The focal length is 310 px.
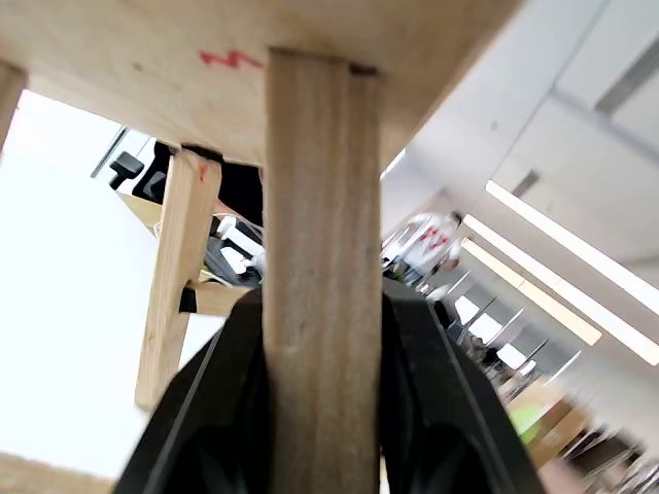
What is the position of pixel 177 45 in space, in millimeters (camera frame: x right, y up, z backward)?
(-35, 51, -73)

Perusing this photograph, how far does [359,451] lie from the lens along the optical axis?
2.45 inches

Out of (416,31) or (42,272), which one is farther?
(42,272)

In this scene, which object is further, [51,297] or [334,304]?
[51,297]

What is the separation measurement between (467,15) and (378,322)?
5.4 cm

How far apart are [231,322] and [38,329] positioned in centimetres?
28.1

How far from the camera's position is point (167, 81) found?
0.09m

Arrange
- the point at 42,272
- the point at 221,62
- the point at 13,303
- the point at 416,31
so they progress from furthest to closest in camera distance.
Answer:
the point at 42,272
the point at 13,303
the point at 221,62
the point at 416,31

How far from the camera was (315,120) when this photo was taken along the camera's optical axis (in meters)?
0.07

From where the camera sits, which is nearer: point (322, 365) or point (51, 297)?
point (322, 365)

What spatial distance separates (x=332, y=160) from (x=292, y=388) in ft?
0.15

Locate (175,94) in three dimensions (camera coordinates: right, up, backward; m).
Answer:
(-0.049, 0.055, -0.101)

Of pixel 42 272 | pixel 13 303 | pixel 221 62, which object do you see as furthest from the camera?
pixel 42 272

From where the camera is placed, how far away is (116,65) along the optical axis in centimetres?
9.0

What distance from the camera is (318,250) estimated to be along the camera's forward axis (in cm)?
6.4

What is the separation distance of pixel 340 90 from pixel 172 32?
0.130 feet

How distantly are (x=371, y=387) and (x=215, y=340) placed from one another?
33 mm

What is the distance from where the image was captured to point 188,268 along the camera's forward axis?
200 millimetres

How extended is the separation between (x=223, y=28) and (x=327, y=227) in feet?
0.15

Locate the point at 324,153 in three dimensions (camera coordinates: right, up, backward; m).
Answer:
(-0.001, 0.024, -0.066)

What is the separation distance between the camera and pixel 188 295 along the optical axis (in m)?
0.20

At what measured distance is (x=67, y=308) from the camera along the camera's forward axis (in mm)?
288

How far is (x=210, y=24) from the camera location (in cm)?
6.3
